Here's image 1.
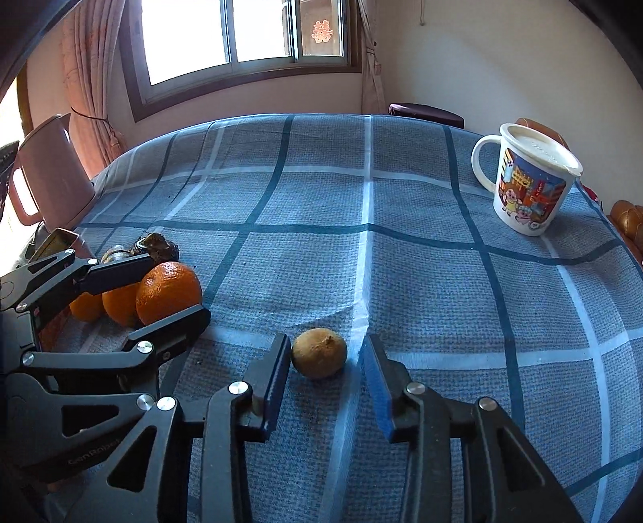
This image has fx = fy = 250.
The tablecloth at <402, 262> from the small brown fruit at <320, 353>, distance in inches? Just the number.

3.8

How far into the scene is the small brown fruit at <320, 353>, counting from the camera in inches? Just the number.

4.2

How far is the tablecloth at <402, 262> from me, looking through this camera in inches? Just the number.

6.6

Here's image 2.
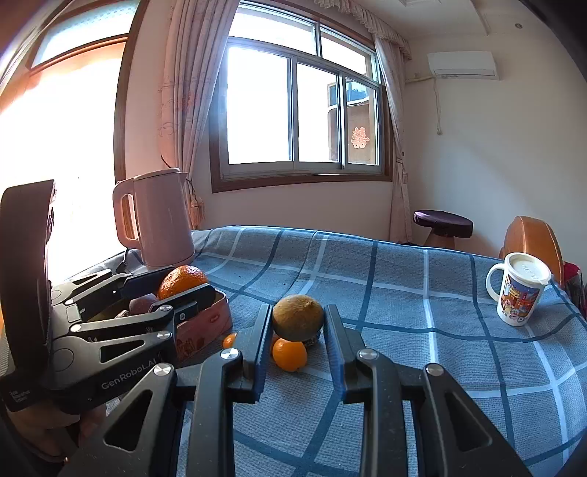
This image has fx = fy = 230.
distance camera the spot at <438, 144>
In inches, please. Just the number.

73.3

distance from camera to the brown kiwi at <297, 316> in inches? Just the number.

4.2

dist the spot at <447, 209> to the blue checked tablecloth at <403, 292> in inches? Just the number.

89.6

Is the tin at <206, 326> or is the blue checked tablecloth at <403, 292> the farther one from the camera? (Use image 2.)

blue checked tablecloth

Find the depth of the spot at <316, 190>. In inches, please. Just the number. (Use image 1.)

9.7

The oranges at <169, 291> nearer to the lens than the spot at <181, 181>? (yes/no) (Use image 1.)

Yes

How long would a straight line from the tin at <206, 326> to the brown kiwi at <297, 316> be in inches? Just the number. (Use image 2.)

7.7

